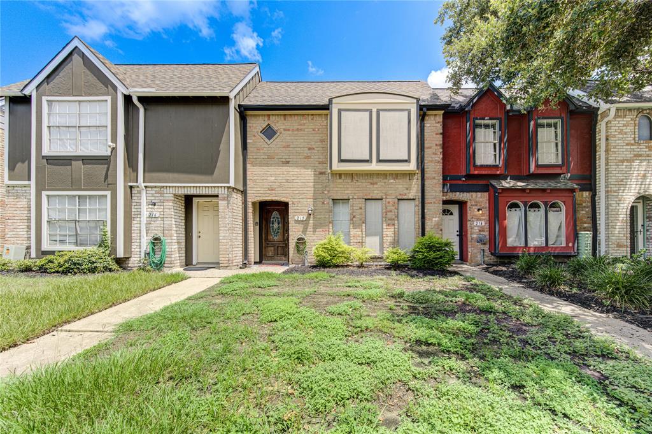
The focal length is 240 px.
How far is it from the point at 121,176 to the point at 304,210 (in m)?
6.08

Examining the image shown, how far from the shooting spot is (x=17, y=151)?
8047mm

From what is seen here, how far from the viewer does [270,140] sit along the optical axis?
921 cm

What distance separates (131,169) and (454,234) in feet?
39.6

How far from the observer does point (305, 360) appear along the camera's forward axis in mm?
2695

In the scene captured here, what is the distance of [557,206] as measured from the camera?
9.05m

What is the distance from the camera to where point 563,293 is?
18.1 ft

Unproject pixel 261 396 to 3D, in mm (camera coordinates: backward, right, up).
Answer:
(-2217, -585, -1626)

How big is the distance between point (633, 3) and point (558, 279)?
19.2 ft

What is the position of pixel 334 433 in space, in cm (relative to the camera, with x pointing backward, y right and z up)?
(-183, 6, -161)

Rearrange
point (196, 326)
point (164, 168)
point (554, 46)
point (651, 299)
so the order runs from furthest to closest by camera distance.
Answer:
point (164, 168) → point (554, 46) → point (651, 299) → point (196, 326)

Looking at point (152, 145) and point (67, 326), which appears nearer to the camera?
point (67, 326)

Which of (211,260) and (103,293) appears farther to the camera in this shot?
(211,260)

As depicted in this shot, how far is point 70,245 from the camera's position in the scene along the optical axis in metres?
8.01

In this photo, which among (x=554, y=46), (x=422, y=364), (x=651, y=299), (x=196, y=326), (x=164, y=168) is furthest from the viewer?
(x=164, y=168)

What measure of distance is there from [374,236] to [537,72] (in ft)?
21.7

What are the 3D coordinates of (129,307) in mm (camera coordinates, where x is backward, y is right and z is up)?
(-4680, -3756, -1729)

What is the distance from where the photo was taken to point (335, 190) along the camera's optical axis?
360 inches

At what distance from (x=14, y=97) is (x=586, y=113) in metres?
20.1

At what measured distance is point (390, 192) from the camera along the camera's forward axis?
30.0 feet

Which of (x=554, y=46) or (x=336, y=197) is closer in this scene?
(x=554, y=46)

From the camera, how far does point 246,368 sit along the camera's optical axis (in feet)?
8.39

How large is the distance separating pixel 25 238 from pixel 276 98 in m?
9.66
